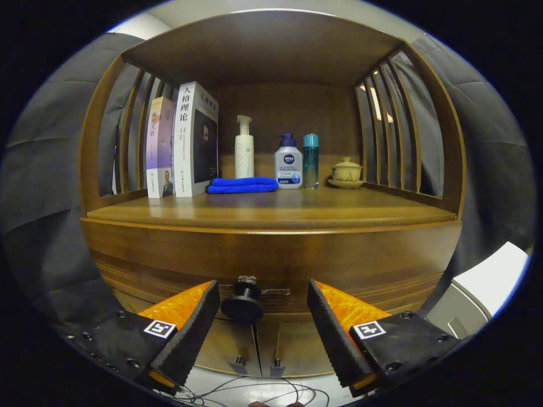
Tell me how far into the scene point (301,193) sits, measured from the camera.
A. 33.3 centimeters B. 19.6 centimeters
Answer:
A
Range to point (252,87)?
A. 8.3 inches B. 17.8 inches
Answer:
B
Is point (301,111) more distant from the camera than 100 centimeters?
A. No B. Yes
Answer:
A
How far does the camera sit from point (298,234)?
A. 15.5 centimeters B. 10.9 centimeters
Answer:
A
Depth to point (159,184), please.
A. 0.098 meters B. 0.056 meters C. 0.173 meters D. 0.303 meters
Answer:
D
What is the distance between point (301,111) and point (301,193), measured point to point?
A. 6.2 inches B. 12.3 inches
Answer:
B
